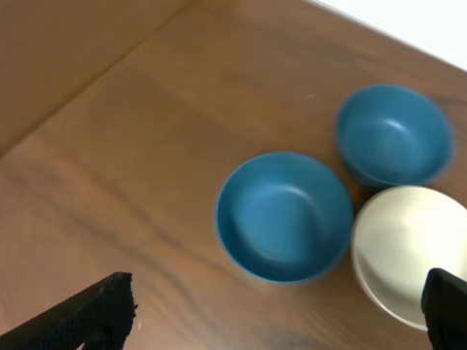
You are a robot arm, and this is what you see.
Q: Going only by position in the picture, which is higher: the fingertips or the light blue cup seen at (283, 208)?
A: the light blue cup seen at (283, 208)
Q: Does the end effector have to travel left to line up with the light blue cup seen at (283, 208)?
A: no
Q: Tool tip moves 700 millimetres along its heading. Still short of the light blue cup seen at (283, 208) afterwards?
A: no
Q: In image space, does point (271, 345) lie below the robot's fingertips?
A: yes
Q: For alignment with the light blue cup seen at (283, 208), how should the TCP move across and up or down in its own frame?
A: 17 millimetres to the right, 168 millimetres down
